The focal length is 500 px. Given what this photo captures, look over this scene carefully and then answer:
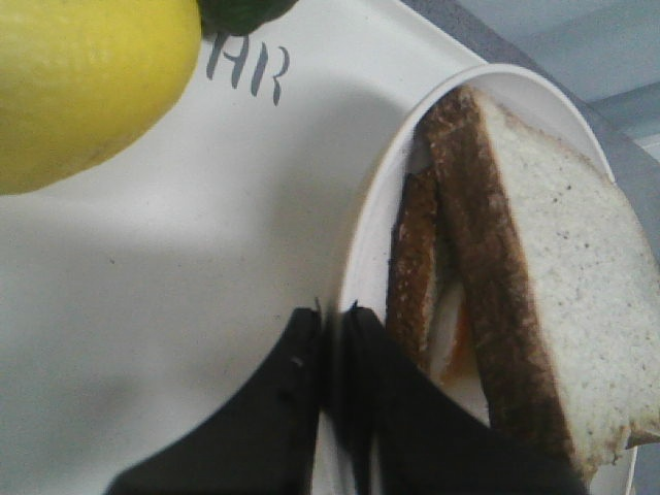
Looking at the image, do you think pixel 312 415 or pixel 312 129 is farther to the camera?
pixel 312 129

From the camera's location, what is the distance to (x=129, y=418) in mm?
161

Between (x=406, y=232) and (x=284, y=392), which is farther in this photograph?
(x=406, y=232)

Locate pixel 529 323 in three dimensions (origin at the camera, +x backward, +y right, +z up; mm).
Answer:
(-139, 54, -27)

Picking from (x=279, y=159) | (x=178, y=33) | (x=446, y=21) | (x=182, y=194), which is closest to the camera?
(x=178, y=33)

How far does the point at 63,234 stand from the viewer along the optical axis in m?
0.157

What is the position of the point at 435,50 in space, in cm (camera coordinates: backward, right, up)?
(-33.1, 6.8, 11.4)

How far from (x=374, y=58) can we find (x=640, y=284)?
0.177m

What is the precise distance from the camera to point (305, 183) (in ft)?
0.770

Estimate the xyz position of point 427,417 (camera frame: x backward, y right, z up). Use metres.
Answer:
(-0.074, 0.014, -0.028)

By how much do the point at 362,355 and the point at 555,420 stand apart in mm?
67

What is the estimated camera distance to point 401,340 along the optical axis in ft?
0.523

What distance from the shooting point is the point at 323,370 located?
0.384 ft

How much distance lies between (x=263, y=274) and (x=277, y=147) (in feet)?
0.190

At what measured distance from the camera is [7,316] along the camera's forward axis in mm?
143

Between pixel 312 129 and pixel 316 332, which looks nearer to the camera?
pixel 316 332

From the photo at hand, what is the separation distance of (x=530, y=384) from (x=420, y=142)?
0.084 m

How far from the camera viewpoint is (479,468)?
0.204ft

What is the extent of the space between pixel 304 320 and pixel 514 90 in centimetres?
12.9

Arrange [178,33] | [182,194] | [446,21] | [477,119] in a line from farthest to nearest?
1. [446,21]
2. [182,194]
3. [477,119]
4. [178,33]

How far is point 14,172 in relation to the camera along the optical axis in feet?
0.404

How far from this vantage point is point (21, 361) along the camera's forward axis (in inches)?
5.63

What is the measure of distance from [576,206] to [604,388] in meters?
0.063
